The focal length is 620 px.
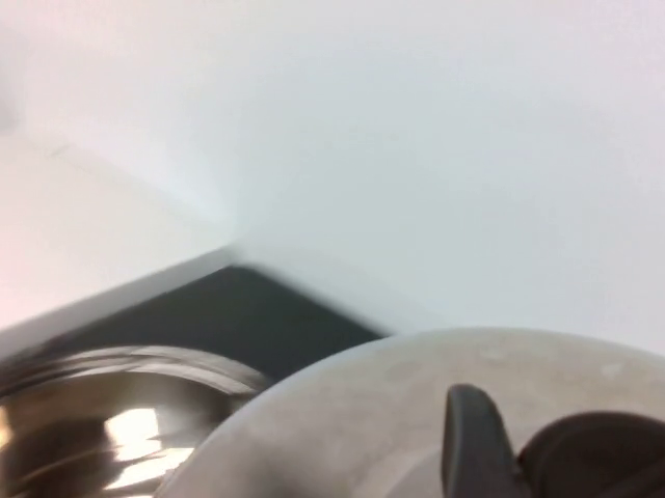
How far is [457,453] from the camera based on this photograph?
0.090m

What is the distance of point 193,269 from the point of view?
57.4 cm
